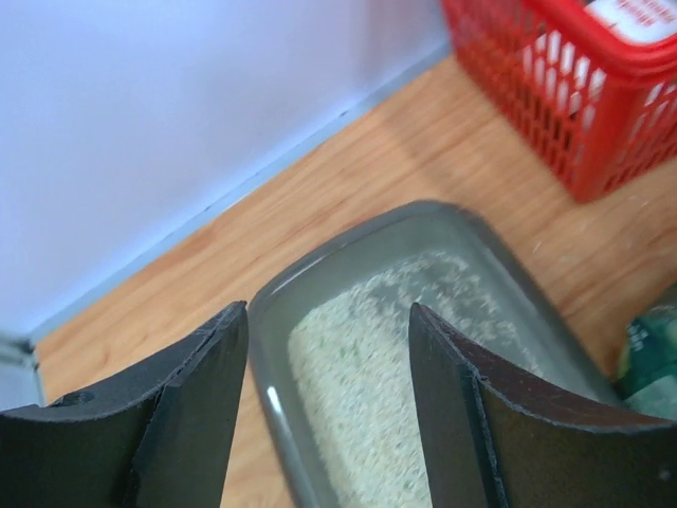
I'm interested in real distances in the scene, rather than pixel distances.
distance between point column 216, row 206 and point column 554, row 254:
41.9 cm
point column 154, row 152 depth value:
53.2 cm
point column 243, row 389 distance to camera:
49.7 cm
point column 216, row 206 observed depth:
61.9 cm
